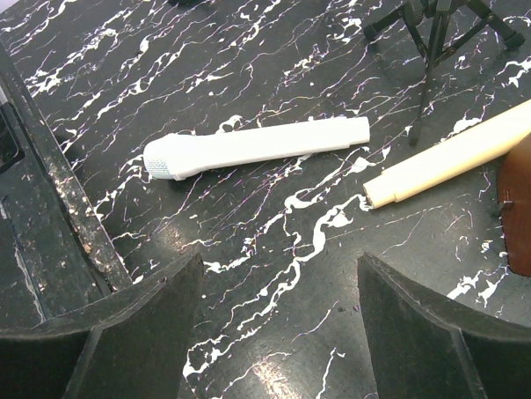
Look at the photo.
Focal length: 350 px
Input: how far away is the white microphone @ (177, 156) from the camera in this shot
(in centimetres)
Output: Depth: 35.0 cm.
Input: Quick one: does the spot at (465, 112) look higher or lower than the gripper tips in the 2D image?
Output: The spot at (465, 112) is higher in the 2D image.
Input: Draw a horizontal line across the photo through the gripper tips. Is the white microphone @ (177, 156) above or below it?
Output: The white microphone @ (177, 156) appears above the gripper tips in the photo.
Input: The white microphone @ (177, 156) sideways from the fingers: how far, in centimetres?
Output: Probably 10.5 cm left.
